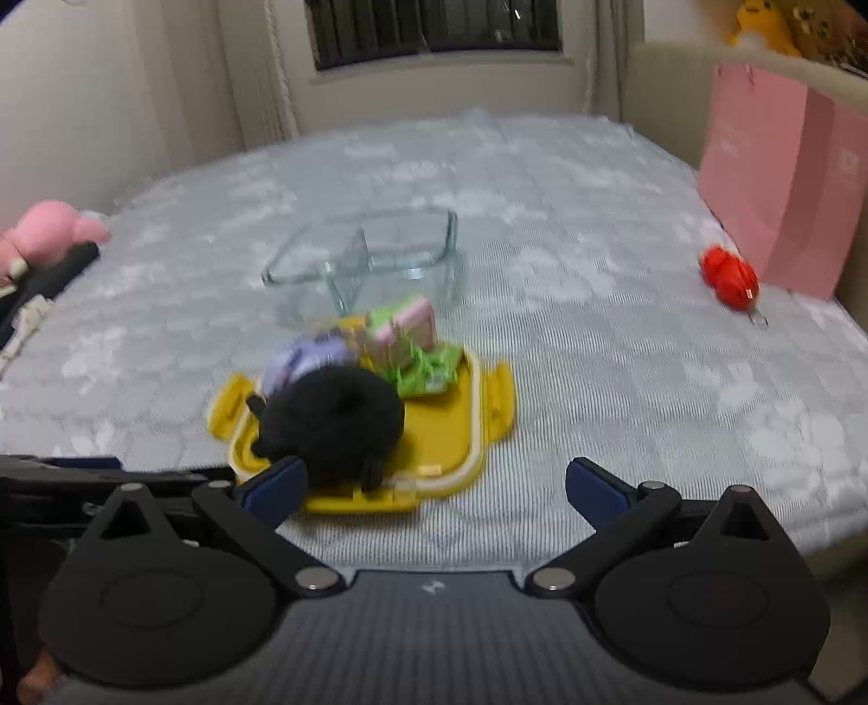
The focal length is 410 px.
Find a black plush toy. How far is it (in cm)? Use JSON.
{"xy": [331, 429], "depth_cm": 21.3}
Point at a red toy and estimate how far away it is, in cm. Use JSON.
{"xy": [730, 277], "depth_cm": 32.9}
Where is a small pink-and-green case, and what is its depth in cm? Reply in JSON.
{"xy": [407, 331], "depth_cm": 29.1}
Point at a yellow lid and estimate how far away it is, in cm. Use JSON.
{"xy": [456, 429], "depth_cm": 27.3}
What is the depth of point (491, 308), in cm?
37.5
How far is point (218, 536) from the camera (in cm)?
6.8
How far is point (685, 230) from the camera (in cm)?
47.0
